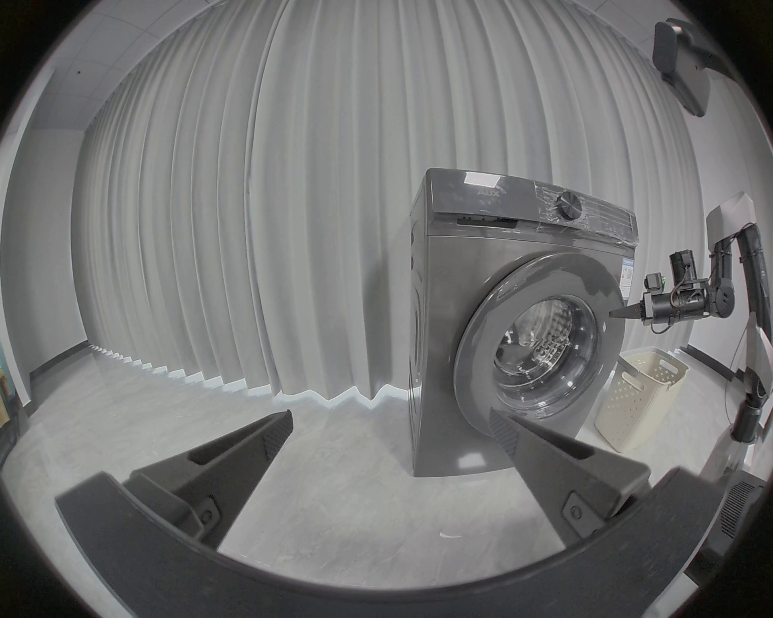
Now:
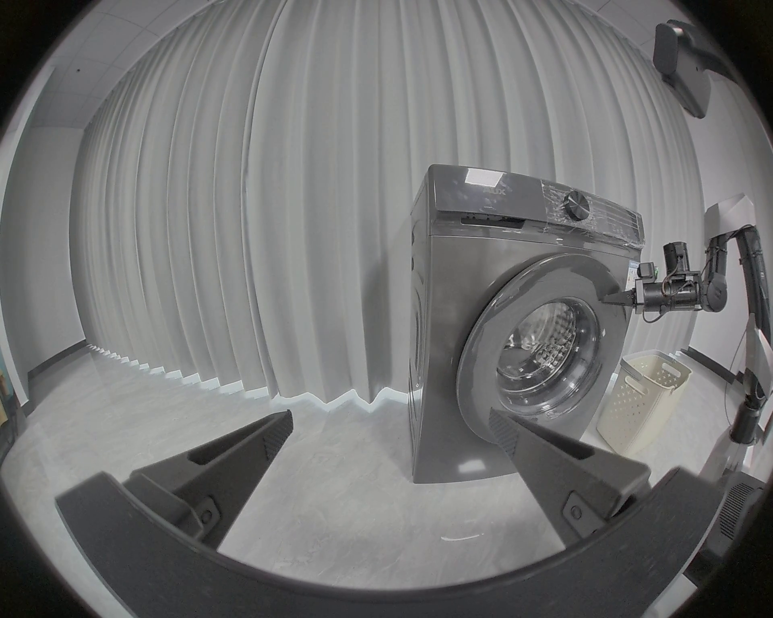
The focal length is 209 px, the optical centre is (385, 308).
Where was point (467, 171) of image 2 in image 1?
[464, 174]
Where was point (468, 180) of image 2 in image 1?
[466, 181]
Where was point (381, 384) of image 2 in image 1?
[381, 381]
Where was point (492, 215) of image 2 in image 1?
[487, 216]
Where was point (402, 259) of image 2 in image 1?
[402, 259]
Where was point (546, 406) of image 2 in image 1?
[543, 402]
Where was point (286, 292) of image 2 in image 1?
[289, 291]
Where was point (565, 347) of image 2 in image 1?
[562, 344]
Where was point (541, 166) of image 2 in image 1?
[538, 167]
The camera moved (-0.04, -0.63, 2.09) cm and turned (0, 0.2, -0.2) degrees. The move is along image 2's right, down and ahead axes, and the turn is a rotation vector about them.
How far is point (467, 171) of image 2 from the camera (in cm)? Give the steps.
In image 1: (464, 174)
Lens distortion: too large to triangulate
Depth by eye ≈ 29.9 cm
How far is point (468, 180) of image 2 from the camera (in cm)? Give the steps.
In image 1: (466, 181)
Lens distortion: too large to triangulate
Depth by eye ≈ 30.1 cm
